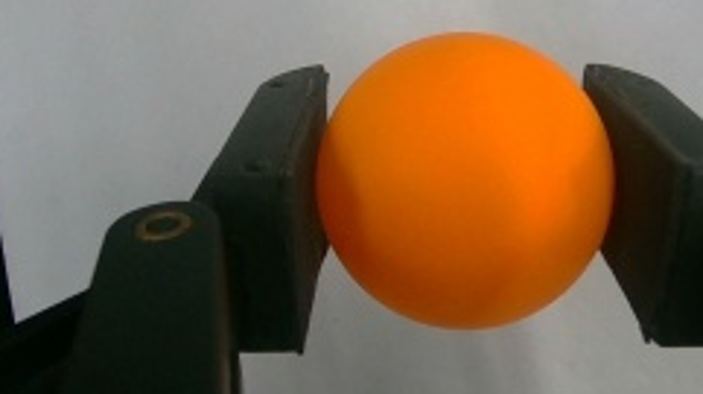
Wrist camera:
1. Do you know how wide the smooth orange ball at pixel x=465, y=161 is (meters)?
approx. 0.042 meters
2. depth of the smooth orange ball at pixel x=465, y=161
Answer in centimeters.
approx. 8.4 centimeters
